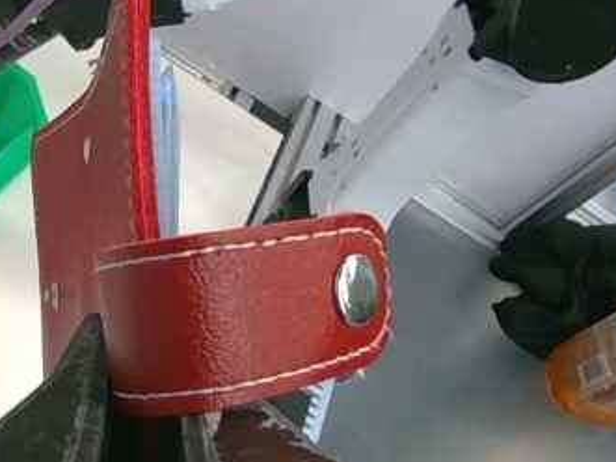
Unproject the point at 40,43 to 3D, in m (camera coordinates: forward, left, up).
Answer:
(0.449, 0.156, 0.109)

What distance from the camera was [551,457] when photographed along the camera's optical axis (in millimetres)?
851

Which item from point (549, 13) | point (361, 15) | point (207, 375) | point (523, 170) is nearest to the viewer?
point (207, 375)

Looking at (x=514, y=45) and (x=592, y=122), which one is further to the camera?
(x=592, y=122)

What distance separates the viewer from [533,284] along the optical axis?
3.022 feet

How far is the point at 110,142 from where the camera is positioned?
0.13 metres

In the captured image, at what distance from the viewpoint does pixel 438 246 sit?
94.1 cm

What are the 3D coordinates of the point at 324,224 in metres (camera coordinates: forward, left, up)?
(0.105, -0.002, 0.001)

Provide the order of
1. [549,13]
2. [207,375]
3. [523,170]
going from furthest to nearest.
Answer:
1. [523,170]
2. [549,13]
3. [207,375]

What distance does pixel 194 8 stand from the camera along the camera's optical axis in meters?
0.44

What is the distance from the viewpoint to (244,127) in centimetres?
88.8

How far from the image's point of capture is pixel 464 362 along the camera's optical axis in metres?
0.86

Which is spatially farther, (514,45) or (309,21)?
(309,21)

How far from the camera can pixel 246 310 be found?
0.321ft

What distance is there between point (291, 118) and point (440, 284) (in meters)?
0.26

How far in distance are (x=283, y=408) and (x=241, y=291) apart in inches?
24.41

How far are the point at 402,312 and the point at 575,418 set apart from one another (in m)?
0.22

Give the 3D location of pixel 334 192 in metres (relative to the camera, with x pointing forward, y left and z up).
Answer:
(0.612, -0.016, 0.028)

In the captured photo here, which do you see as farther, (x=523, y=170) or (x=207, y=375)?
(x=523, y=170)

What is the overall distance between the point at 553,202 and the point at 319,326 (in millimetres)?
905

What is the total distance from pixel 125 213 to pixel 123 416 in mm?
32

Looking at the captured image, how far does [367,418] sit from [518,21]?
1.339 ft

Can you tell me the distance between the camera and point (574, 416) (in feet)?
2.96
